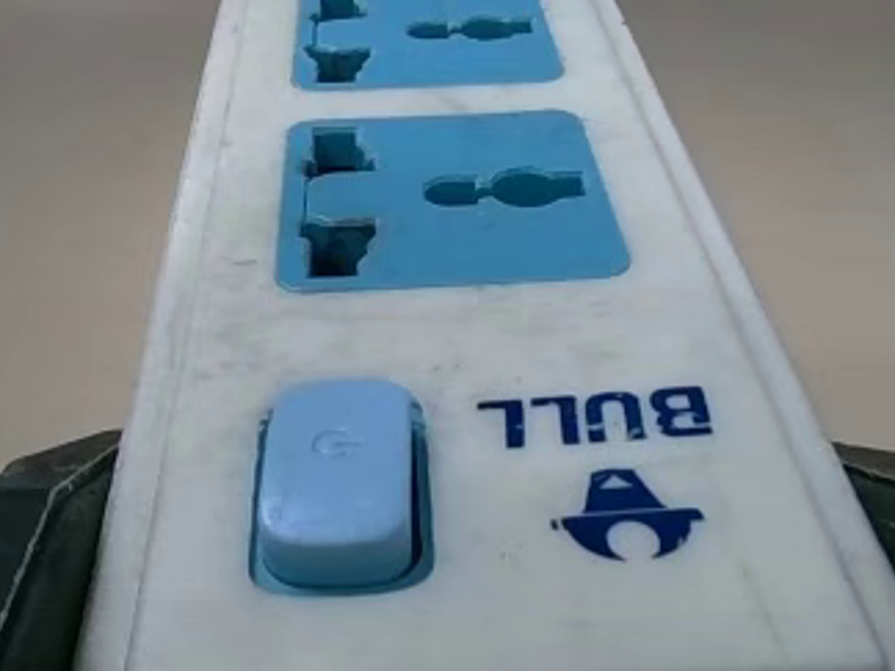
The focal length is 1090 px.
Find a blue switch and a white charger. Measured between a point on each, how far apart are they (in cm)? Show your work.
Blue switch: at (338, 495), depth: about 6.9 cm
White charger: at (495, 592), depth: about 6.8 cm
Offset across the image: about 1.1 cm
Depth offset = 6.9 - 6.8 = 0.1 cm
Total distance = sqrt(offset across the image^2 + depth offset^2) = sqrt(1.1^2 + 0.1^2) = 1.1 cm
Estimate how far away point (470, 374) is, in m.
0.082
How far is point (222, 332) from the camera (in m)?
0.088
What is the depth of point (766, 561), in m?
0.069
